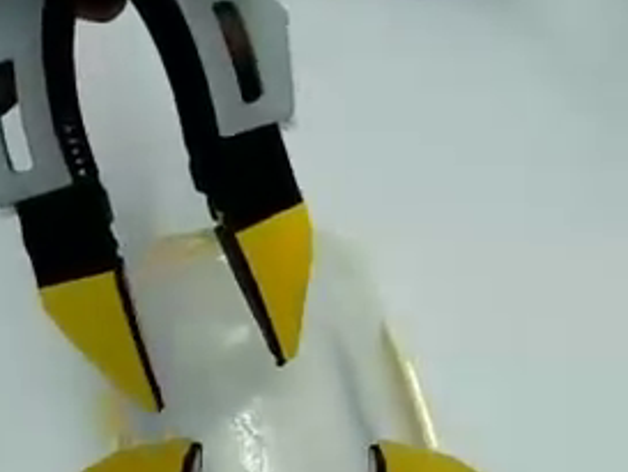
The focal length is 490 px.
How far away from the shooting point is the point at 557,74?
1.444 ft

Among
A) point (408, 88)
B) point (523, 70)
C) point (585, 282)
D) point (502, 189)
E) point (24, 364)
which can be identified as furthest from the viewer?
point (523, 70)

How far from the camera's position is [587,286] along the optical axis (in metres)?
0.295

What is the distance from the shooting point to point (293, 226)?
132mm

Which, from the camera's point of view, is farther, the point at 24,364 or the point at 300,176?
the point at 300,176

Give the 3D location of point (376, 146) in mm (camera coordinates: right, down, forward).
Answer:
(45, -64, 343)

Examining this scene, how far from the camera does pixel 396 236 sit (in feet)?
0.987

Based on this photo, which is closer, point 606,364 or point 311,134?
point 606,364

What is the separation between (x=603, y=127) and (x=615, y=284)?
0.182m

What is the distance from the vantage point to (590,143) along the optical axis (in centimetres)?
38.2

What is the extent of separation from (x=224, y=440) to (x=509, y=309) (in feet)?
0.593

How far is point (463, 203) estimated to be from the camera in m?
0.322

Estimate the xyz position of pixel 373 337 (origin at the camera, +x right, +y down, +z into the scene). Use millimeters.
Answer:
(33, 56, 261)

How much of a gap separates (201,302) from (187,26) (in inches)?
6.97

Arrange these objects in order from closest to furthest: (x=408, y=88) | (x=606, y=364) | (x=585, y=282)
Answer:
(x=606, y=364)
(x=585, y=282)
(x=408, y=88)

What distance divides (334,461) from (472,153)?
0.797 feet

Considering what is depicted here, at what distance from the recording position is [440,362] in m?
0.256

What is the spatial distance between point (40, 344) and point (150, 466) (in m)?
0.183

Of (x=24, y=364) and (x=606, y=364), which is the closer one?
(x=24, y=364)

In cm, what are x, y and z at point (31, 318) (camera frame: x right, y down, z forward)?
(-15.9, 5.0, 23.9)

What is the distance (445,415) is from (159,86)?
1.019ft

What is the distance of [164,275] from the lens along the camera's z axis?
26.7cm

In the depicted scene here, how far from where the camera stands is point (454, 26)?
1.520 feet
